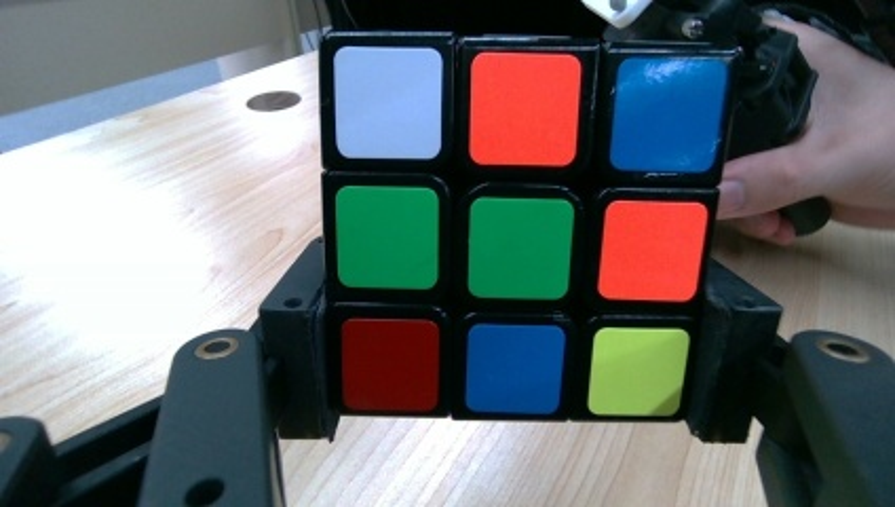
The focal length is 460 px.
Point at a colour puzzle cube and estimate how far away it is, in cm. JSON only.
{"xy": [524, 151], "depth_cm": 7.1}
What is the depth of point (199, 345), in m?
0.071
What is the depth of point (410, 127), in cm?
7.1
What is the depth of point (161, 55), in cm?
141.1
